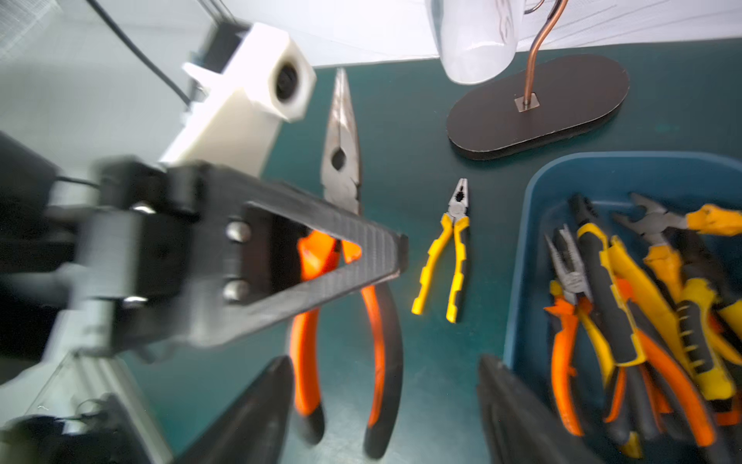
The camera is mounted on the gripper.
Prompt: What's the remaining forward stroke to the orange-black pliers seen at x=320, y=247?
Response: approximately 1.6 inches

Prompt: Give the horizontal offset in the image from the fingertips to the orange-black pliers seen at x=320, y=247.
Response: left 1.2 inches

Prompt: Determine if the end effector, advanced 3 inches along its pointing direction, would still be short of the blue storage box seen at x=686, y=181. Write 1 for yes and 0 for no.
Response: 1

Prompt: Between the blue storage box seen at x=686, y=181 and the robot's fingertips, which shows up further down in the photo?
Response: the robot's fingertips

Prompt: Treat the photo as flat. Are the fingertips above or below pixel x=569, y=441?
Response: above

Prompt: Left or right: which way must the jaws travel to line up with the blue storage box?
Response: right

